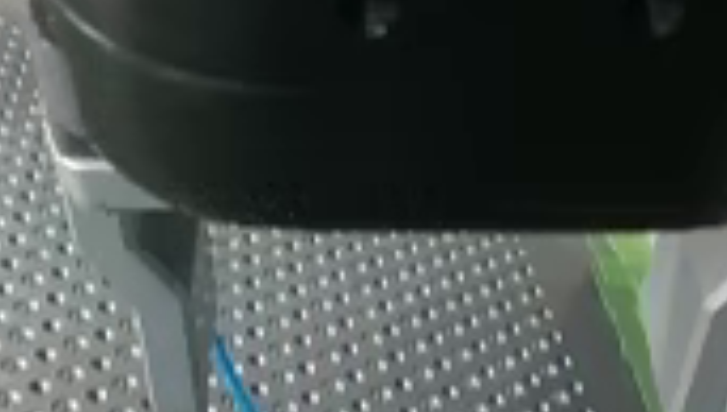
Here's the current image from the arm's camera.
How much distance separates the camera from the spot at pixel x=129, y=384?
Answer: approx. 469 mm
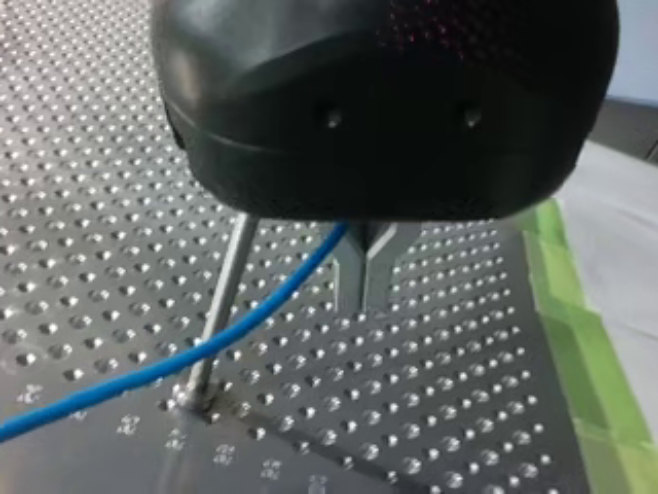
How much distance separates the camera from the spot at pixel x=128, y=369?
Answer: approx. 268 mm
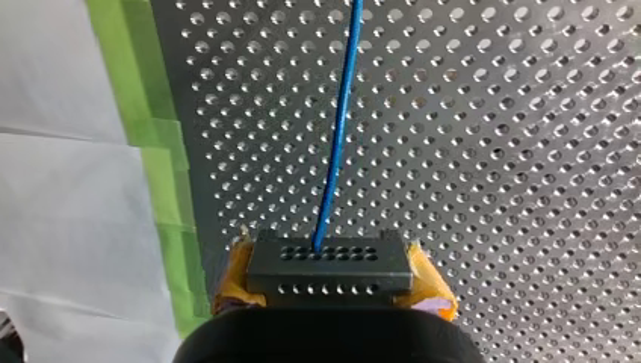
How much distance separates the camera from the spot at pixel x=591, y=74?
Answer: approx. 304 mm
